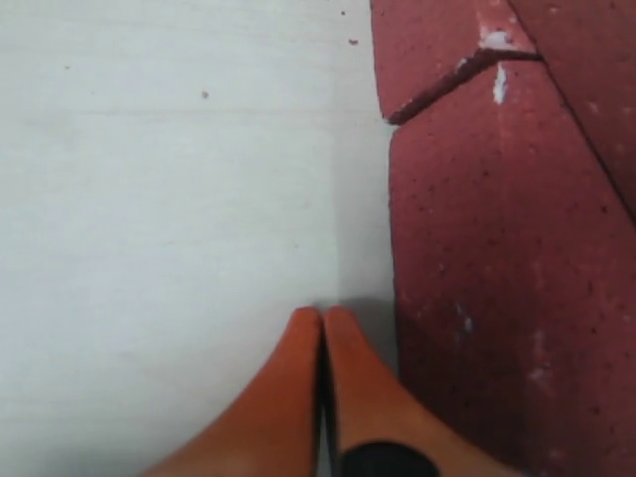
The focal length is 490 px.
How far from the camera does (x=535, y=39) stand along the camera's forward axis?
103 millimetres

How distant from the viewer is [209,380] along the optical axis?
120mm

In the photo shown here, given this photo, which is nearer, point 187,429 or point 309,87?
point 187,429

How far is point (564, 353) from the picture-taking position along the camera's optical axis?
95mm

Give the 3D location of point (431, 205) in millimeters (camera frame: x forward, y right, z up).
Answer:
(121, 29, 3)

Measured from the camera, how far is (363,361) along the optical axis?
0.09 metres

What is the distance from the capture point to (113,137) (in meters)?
0.12

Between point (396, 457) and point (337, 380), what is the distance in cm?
2.3

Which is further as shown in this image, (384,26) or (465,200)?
(384,26)

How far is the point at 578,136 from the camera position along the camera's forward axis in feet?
0.34

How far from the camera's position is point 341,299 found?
134 mm

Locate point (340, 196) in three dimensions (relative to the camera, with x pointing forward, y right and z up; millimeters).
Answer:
(138, 7, 6)

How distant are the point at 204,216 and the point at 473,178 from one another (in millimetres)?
66

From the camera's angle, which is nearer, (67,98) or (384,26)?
(67,98)

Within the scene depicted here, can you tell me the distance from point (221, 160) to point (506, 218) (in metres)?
0.07

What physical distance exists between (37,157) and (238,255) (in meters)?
0.05

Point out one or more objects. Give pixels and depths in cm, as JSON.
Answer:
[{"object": "white chip", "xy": [500, 83], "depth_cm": 10.1}]

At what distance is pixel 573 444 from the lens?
93 millimetres
